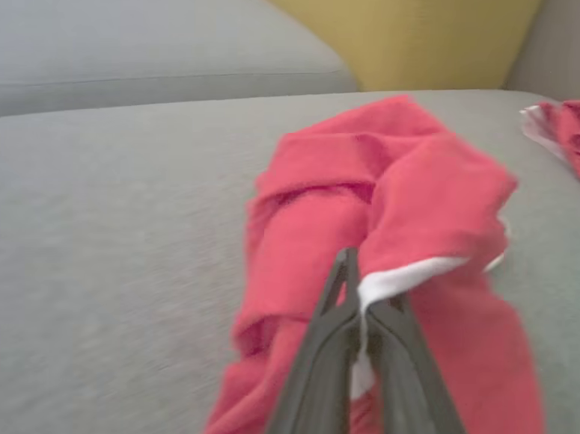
Is the point at x=425, y=39 more distant from the camera than 43 cm? Yes
How far does the point at x=28, y=112 lie from the point of view of this shot? Roughly 47.7 cm from the viewpoint.
What's the camera's distance to the point at x=241, y=187? Its depth is about 26.2 cm.
Give the depth of the point at x=177, y=341 relative to the camera. Somewhere near 17.6 cm.
depth from camera for the point at x=63, y=234 About 22.2 cm from the camera.
Please tell me the depth of the point at x=216, y=256 as seen from the camera. The camera is 21.3 cm from the point at x=216, y=256.
